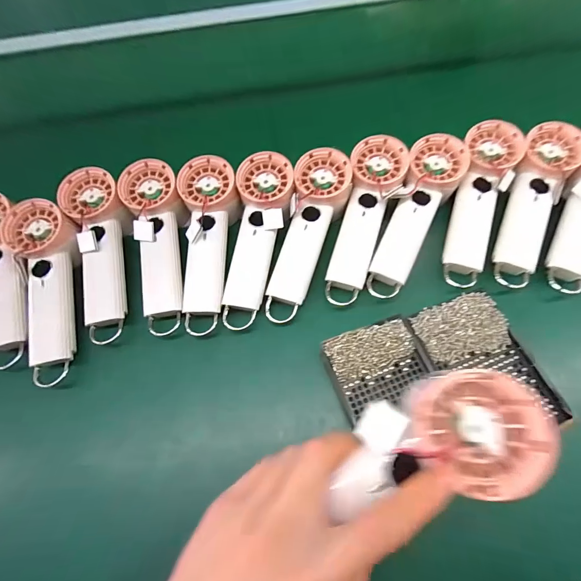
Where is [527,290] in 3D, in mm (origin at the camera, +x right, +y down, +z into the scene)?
(256, 0, 368)

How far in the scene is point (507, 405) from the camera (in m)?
0.18

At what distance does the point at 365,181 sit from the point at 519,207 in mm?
173

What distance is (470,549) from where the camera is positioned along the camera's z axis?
291mm

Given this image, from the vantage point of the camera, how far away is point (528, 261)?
1.172 ft

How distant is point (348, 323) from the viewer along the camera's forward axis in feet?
1.19

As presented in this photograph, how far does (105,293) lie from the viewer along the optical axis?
358mm

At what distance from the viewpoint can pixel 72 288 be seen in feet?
1.20

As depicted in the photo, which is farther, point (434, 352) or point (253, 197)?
point (253, 197)

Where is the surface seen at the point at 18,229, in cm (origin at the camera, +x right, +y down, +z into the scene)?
(-29.4, -6.6, 36.8)

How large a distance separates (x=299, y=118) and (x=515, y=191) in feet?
1.68

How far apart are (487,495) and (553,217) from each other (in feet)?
1.10

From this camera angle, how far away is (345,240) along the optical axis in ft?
1.23

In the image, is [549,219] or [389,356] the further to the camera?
[549,219]

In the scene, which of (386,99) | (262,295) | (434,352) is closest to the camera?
(434,352)

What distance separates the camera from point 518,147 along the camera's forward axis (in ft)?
1.24

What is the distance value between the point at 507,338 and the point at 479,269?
0.245ft

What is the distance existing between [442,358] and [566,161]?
0.870ft

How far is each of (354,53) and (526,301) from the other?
2.091 ft

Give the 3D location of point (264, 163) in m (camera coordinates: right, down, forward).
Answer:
(-0.029, -0.144, 0.387)

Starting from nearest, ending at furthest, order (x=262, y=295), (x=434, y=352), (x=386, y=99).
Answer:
1. (x=434, y=352)
2. (x=262, y=295)
3. (x=386, y=99)

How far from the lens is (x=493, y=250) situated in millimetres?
372
